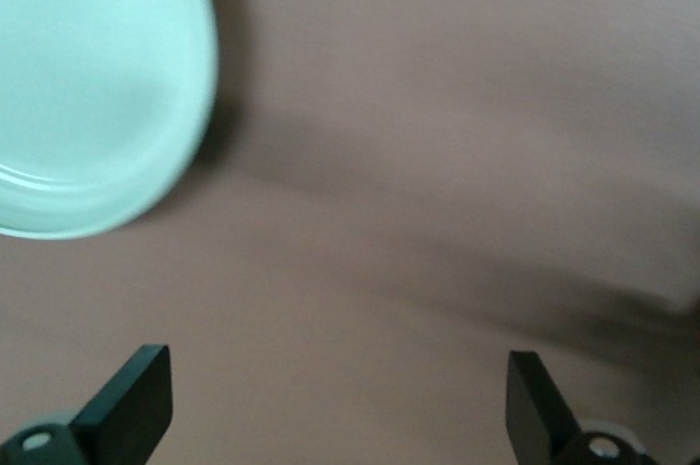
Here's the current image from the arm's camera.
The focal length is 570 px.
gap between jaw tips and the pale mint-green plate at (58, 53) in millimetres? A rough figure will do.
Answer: about 213 mm
